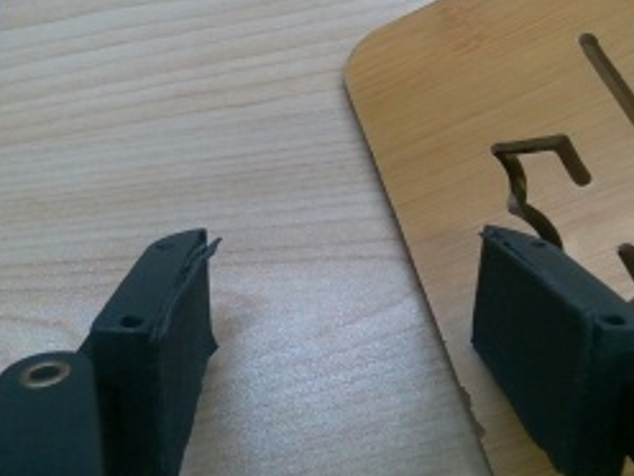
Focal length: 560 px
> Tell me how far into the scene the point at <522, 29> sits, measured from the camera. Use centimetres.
about 12.5 centimetres
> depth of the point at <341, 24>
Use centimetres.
about 16.2 centimetres
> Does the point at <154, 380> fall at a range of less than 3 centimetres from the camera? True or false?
false
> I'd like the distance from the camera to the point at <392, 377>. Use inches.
about 4.4 inches
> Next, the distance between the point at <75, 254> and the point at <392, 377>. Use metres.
about 0.075 metres
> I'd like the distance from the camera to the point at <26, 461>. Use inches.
about 1.8 inches
